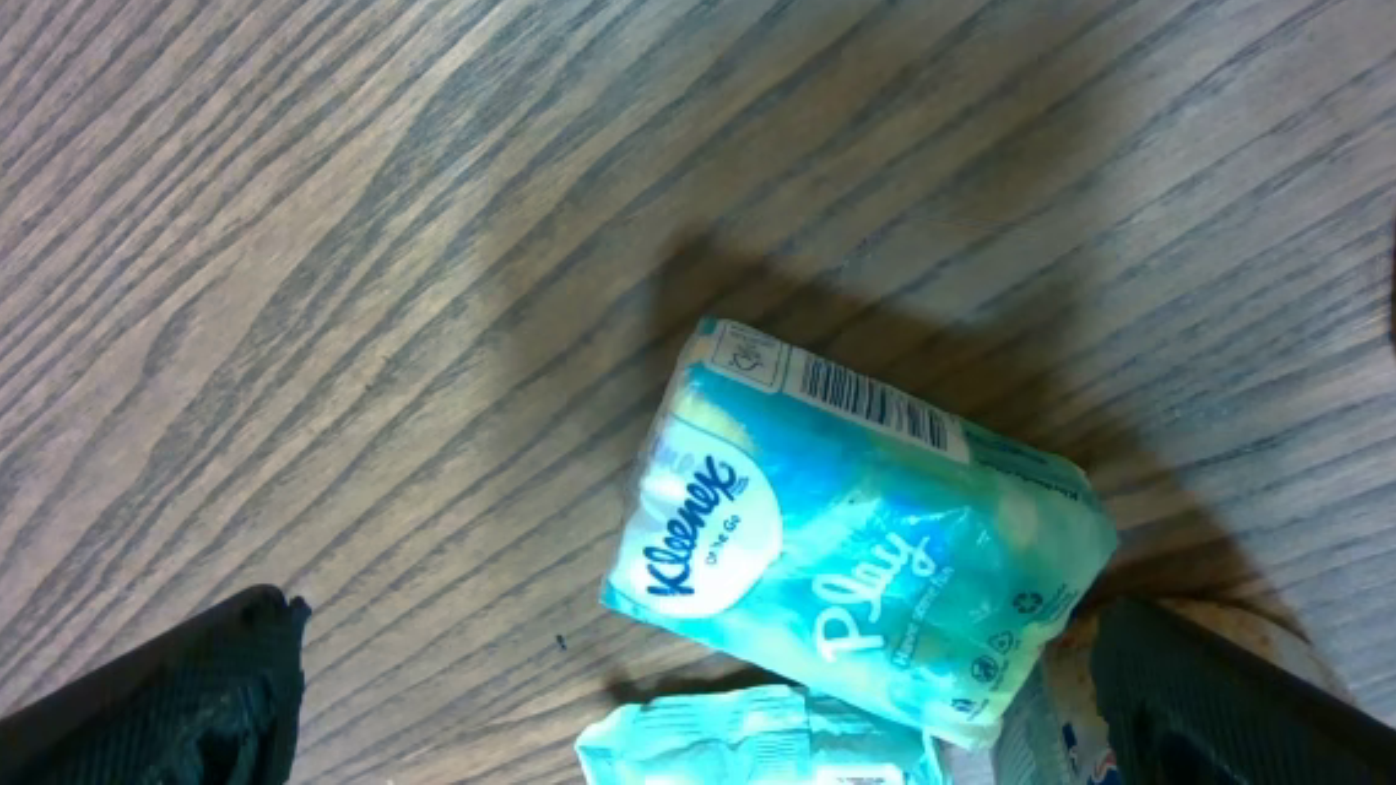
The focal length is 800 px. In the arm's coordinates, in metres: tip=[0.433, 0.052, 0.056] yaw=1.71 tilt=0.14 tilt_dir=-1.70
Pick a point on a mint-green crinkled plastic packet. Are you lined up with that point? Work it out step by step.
Mint-green crinkled plastic packet: pixel (862, 543)
Where the gripper would land: (745, 478)
Error right in the picture ≈ 0.019 m
Error up in the picture ≈ -0.010 m
Picture right, in the arm's axes = (cos(yaw), sin(yaw)) = (cos(1.71), sin(1.71)) = (-0.139, 0.990)
Picture up, in the arm's axes = (-sin(yaw), cos(yaw)) = (-0.990, -0.139)
Move = error right × picture right + error up × picture up = 0.019 × (-0.139, 0.990) + (-0.010) × (-0.990, -0.139) = (0.007, 0.020) m
New position = tip + move = (0.433, 0.052) + (0.007, 0.020) = (0.440, 0.072) m
Length of the move = √(0.007² + 0.020²) = 0.021 m
Lined up (within 0.02 m)? 0.021 ≥ 0.02, so no
